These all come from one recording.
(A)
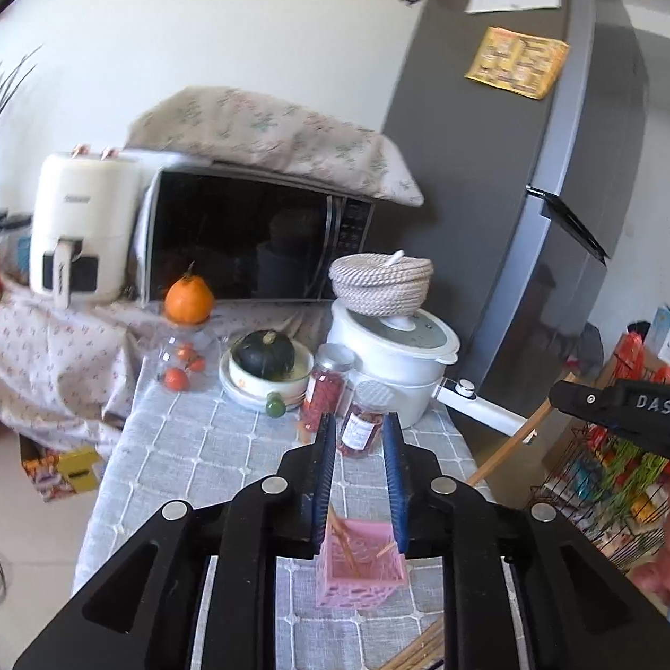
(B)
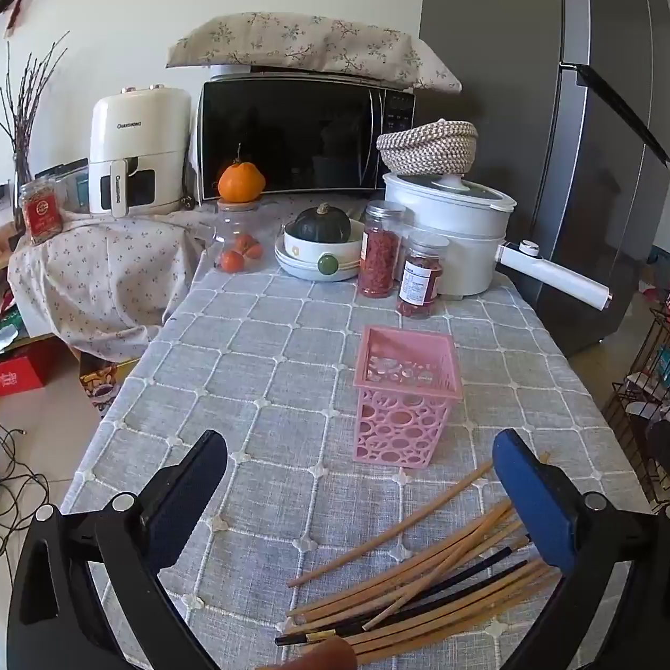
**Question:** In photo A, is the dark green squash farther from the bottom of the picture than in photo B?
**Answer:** no

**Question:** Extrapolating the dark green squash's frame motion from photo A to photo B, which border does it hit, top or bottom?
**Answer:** top

